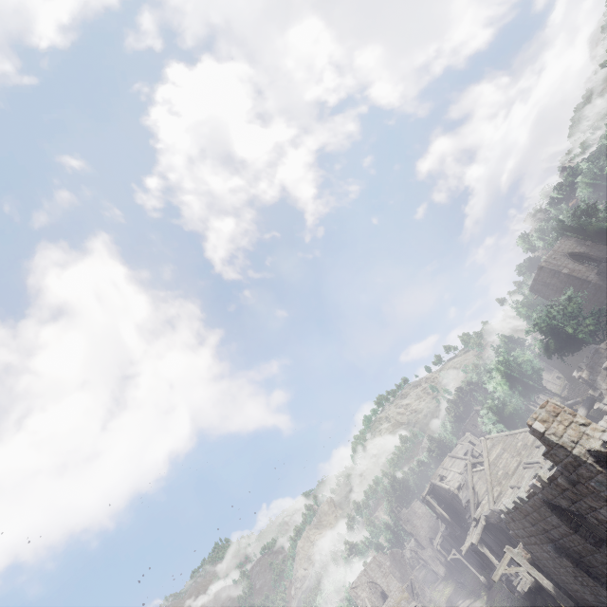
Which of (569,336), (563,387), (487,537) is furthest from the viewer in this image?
(563,387)

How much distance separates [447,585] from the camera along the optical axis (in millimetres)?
53094

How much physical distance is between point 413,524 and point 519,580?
53.6 meters

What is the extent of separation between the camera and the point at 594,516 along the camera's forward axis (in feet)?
34.5

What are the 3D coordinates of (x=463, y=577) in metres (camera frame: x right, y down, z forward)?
(25.51, 43.67, 48.44)

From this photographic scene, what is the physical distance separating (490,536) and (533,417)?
28.8m

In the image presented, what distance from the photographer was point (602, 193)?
261 ft

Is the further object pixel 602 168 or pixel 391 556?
pixel 602 168

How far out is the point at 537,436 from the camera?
9641mm

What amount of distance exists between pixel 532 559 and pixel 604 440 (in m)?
14.7

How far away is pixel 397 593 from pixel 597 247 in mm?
50462

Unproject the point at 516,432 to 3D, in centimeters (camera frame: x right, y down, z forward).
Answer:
(1821, 1107, 2595)

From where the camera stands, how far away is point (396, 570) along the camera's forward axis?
61.2 metres

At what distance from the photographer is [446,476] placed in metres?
45.7

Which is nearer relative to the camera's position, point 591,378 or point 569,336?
point 591,378

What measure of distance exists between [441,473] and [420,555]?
33099mm

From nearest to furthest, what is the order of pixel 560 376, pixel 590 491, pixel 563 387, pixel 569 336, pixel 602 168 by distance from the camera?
pixel 590 491, pixel 569 336, pixel 563 387, pixel 560 376, pixel 602 168

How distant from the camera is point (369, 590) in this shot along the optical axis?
4262cm

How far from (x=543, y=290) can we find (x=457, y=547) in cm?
4369

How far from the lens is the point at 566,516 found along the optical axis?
39.9 feet

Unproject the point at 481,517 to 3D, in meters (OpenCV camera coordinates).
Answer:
(15.59, 18.75, 26.61)

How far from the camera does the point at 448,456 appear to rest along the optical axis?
45.2 meters

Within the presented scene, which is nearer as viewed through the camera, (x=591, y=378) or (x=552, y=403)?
(x=552, y=403)
